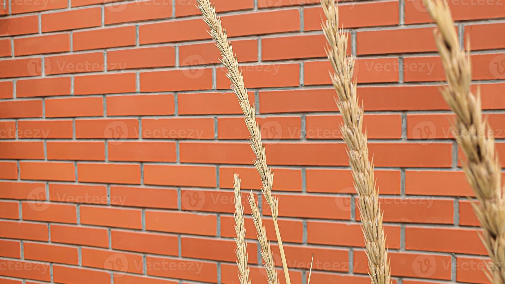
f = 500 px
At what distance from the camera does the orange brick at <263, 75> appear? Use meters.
From the viewpoint of this photo, the orange brick at <263, 75> is 1.42 m away.
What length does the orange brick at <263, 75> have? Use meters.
The overall length of the orange brick at <263, 75> works out to 0.24 m.
